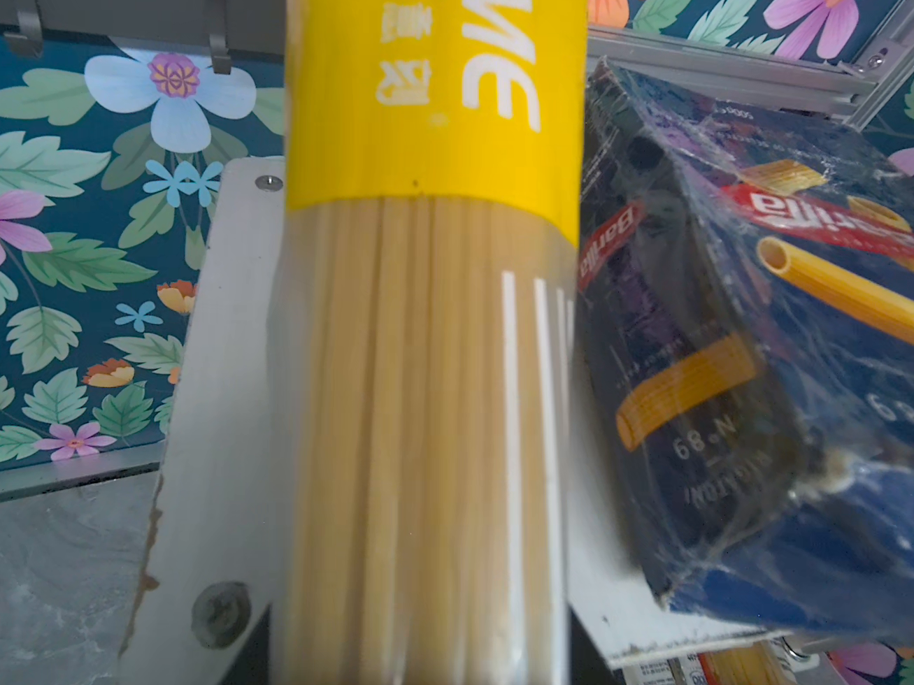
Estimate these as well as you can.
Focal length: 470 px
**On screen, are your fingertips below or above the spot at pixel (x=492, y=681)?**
above

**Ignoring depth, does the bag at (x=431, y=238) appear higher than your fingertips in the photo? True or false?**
true

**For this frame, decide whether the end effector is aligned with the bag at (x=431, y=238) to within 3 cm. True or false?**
false

